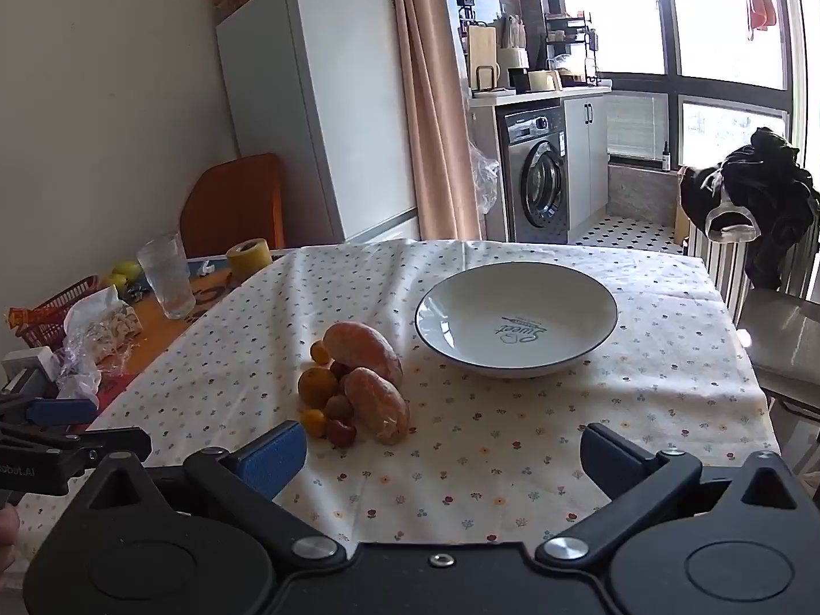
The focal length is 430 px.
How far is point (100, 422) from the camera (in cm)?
38.8
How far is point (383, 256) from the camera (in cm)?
68.9
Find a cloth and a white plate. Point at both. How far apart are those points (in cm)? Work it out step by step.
Cloth: pixel (487, 464), depth: about 31.2 cm
White plate: pixel (509, 319), depth: about 46.8 cm
Gap across the image: about 11.8 cm
Depth gap = 46.8 - 31.2 = 15.6 cm
Straight-line distance = sqrt(gap across the image^2 + depth gap^2) = sqrt(11.8^2 + 15.6^2) = 19.6 cm
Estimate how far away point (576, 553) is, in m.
0.055
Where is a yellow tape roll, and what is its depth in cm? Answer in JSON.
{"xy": [248, 257], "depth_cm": 68.8}
